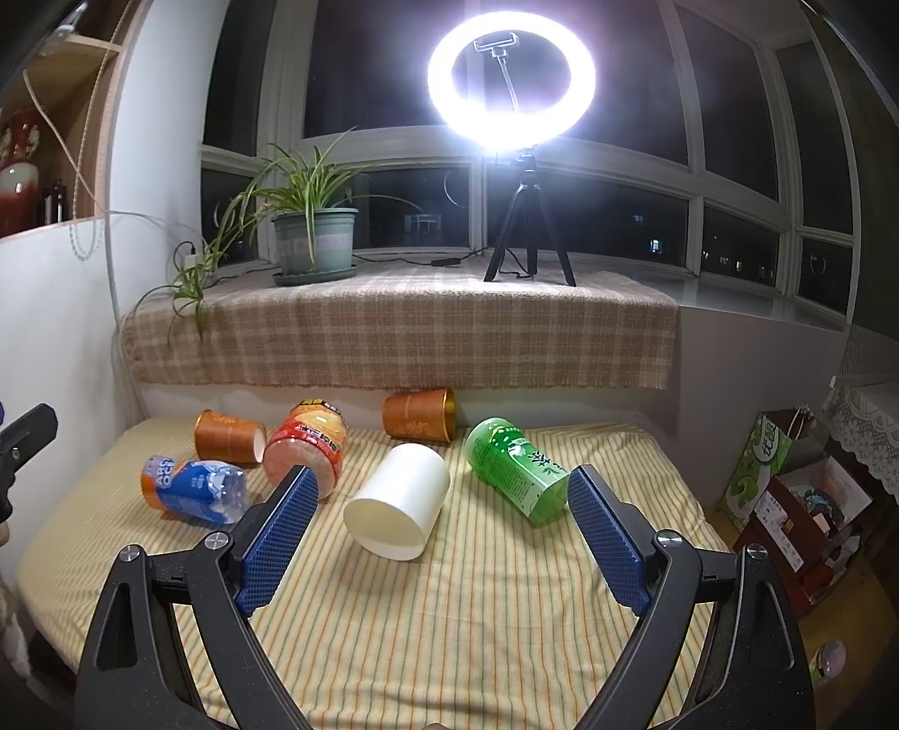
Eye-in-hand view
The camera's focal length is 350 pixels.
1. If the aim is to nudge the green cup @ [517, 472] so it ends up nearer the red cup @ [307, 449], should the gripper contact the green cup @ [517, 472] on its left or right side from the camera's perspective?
Right
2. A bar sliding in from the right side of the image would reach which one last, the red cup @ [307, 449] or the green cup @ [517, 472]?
The red cup
